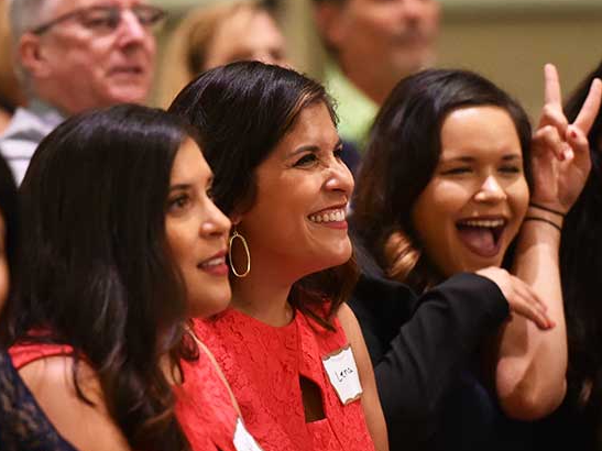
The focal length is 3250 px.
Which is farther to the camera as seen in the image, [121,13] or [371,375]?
[121,13]

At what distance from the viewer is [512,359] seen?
573 cm

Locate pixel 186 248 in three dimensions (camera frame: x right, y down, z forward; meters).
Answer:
(-0.15, 0.03, 4.15)

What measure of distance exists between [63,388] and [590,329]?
2.44 meters

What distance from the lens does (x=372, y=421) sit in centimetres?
515

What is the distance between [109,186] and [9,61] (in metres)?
5.49

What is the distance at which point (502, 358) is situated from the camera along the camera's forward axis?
575cm

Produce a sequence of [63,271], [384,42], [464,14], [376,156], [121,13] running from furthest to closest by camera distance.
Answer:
[464,14], [384,42], [121,13], [376,156], [63,271]

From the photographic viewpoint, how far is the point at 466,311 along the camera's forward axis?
5464 mm

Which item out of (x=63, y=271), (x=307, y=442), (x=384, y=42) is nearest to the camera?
(x=63, y=271)

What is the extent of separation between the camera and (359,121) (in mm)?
9698

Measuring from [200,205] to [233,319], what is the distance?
0.67m

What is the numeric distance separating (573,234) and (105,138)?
96.8 inches

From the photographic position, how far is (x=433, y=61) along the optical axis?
10.8m

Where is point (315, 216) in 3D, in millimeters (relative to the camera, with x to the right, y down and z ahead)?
(22, -14, 4899)

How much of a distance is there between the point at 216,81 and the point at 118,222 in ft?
3.22

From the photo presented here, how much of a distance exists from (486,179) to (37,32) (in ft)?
7.49

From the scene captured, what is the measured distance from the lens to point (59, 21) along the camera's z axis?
7.91m

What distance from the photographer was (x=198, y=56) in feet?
31.6

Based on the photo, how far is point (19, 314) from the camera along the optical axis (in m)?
4.00

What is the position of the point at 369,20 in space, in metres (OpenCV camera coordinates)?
(0.21, -0.63, 10.06)

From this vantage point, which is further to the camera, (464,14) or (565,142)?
(464,14)

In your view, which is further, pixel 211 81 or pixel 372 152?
pixel 372 152
